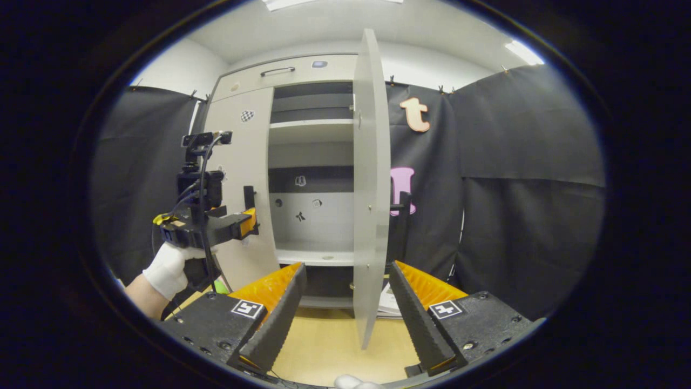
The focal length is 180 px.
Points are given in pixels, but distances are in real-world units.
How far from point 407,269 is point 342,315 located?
2.048 feet

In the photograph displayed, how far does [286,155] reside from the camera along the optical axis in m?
0.729

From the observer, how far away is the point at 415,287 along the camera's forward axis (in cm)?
10.0

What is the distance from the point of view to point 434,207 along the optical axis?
100.6 cm

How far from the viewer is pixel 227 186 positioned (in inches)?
16.39

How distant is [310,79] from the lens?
384 mm

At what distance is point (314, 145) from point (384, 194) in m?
0.645

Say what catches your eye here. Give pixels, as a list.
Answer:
- beige double-door shoe cabinet (280, 71)
- white glove (167, 268)

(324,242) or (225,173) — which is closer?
(225,173)

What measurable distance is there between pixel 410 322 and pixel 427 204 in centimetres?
104.2

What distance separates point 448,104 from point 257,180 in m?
1.339

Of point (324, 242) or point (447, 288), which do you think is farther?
point (324, 242)

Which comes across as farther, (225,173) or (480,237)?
(480,237)

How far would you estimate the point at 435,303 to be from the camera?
2.96 inches

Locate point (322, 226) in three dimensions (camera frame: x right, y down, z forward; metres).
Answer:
(-0.115, 0.147, 0.793)

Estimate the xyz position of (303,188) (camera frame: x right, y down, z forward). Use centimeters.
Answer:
(-19.8, -5.4, 76.7)

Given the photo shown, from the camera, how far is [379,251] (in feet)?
0.581

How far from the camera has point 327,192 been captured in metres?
0.771
